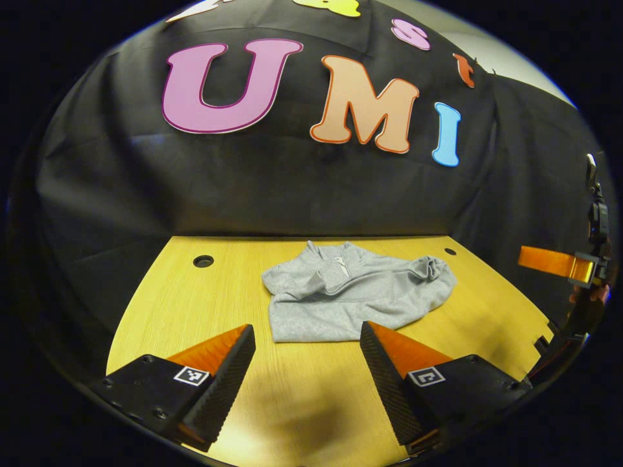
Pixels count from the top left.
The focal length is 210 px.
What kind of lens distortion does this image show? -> Strong fisheye curvature with dark corners
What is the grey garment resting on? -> The wooden table
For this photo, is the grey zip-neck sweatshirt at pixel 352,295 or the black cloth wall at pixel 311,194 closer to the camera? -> The grey zip-neck sweatshirt
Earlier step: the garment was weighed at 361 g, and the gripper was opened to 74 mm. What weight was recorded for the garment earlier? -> 361 g
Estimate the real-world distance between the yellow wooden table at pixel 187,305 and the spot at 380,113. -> 66.7cm
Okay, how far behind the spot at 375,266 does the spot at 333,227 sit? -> 12.0cm
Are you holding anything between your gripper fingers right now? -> No, nothing is held between my fingers.
